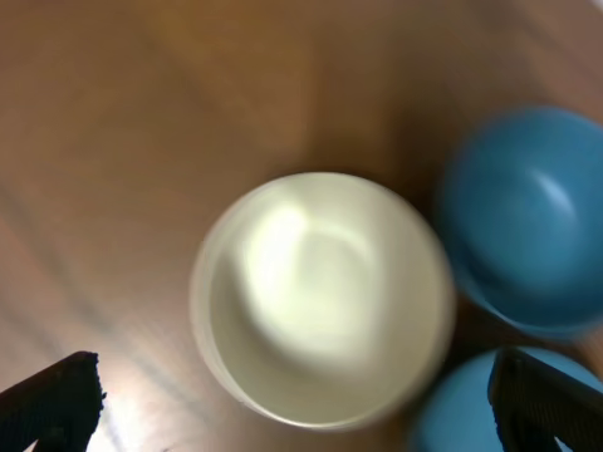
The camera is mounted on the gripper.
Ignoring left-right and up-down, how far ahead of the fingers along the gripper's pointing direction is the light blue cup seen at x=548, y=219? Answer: ~259 millimetres
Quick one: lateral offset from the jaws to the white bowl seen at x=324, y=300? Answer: right 32 millimetres
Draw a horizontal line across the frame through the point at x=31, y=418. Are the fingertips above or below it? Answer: above
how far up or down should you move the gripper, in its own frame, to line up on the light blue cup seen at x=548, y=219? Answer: down 81 millimetres
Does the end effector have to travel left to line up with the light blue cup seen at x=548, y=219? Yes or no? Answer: no
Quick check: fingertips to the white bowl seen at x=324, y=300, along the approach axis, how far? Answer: ~203 millimetres
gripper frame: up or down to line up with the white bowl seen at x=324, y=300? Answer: down
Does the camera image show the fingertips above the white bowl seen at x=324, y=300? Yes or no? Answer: no
